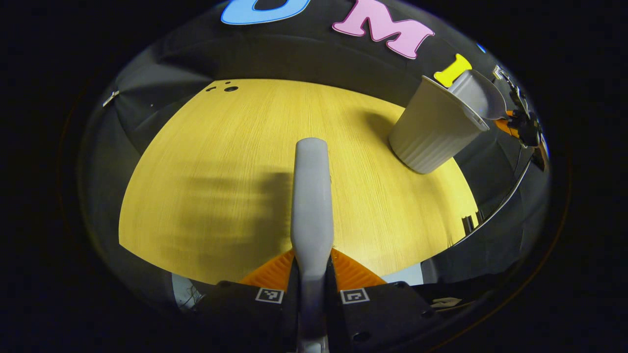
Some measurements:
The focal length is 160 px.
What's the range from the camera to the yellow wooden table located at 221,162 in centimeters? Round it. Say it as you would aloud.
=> twenty-five centimetres
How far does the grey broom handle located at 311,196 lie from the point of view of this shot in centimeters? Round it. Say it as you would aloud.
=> twelve centimetres
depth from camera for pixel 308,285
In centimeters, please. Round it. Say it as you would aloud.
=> nine centimetres
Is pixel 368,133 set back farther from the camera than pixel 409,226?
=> yep
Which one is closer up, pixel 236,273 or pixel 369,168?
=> pixel 236,273
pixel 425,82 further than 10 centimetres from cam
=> yep
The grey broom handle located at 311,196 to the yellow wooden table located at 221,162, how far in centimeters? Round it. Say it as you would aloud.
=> twenty-two centimetres
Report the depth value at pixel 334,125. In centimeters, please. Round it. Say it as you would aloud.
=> thirty-nine centimetres
